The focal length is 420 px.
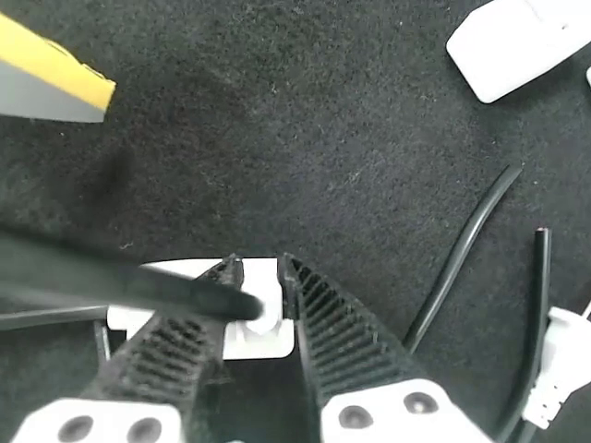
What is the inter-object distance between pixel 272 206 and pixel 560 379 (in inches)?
4.29

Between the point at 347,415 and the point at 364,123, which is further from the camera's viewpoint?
the point at 364,123

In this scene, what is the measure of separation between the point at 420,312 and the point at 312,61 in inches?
3.65

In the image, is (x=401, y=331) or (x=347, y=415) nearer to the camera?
(x=347, y=415)

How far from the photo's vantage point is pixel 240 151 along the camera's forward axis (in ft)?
0.459

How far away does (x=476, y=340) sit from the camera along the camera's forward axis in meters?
0.140

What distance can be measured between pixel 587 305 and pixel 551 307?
14mm

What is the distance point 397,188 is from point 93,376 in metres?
0.114

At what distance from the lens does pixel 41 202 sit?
13.3cm

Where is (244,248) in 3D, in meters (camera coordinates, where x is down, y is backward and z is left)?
(0.011, -0.137, 0.015)

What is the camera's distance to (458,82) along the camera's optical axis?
0.149 metres

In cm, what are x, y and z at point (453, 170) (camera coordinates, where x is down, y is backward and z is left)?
(-1.6, -14.5, -5.7)

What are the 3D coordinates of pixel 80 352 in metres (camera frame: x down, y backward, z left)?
(0.042, -0.130, 0.064)

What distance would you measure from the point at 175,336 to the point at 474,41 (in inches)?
5.16

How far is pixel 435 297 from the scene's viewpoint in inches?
5.51

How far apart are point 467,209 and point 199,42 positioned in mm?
107

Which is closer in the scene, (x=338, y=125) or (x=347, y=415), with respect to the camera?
(x=347, y=415)

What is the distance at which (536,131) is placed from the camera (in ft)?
0.491

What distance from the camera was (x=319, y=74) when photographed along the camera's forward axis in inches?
5.71

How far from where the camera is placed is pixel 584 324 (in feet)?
0.444

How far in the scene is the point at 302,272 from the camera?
0.394 feet
